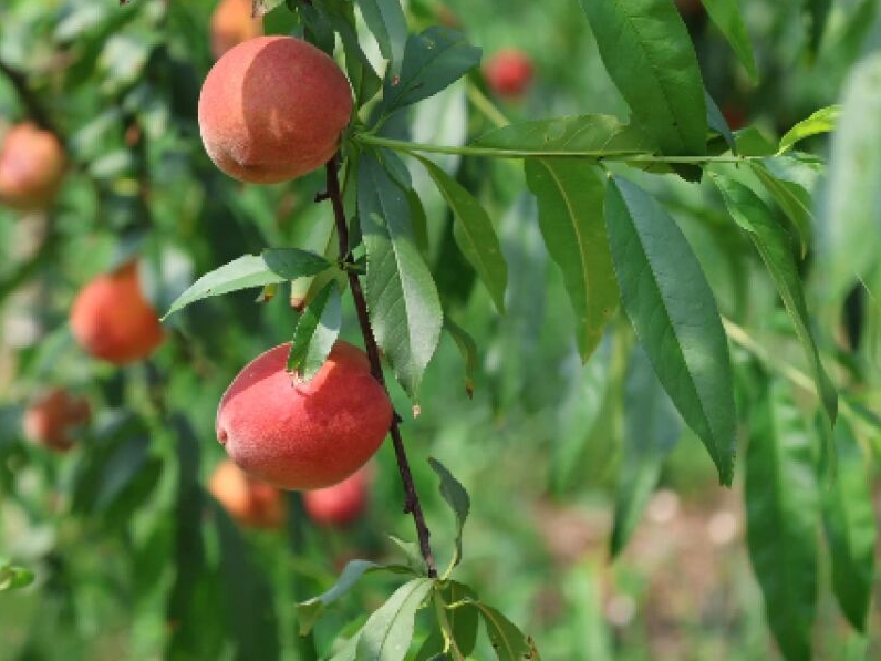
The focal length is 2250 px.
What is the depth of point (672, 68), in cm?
81.8
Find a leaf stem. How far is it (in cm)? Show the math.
Location: (551, 152)
Opposite edges: (355, 141), (769, 155)
Size in pixels = sqrt((769 - 355)^2 + (155 - 141)^2) = 414 px
True size: about 15.4 cm
Distance = focal length * true size / size in pixels = 2250 * 15.4 / 414 = 83.7 cm
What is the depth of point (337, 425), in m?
0.854
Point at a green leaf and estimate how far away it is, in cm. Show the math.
Location: (673, 317)
Opposite edges: (619, 177), (733, 475)
Size in pixels = sqrt((733 - 619)^2 + (475 - 177)^2) = 319 px
True size: about 11.6 cm
Distance = focal length * true size / size in pixels = 2250 * 11.6 / 319 = 81.8 cm
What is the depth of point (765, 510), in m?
1.102
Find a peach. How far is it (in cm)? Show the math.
Location: (303, 419)
Opposite edges: (217, 432), (393, 408)
Size in pixels = sqrt((393 - 217)^2 + (432 - 408)^2) = 178 px
True size: about 6.8 cm
Distance = focal length * true size / size in pixels = 2250 * 6.8 / 178 = 86.0 cm
